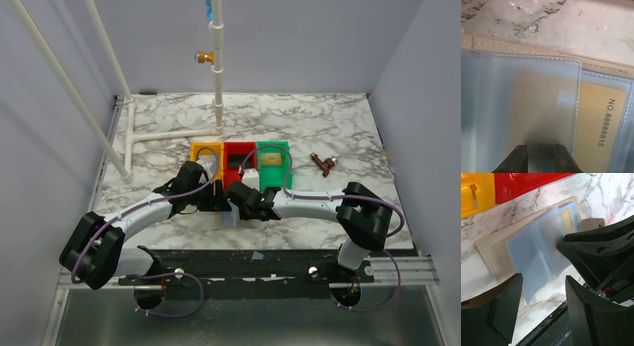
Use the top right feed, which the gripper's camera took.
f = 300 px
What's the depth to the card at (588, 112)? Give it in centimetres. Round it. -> 15cm
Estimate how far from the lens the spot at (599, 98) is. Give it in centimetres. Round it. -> 15cm
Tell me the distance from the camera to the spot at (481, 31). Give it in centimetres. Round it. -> 15cm
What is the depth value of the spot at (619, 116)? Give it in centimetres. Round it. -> 15cm
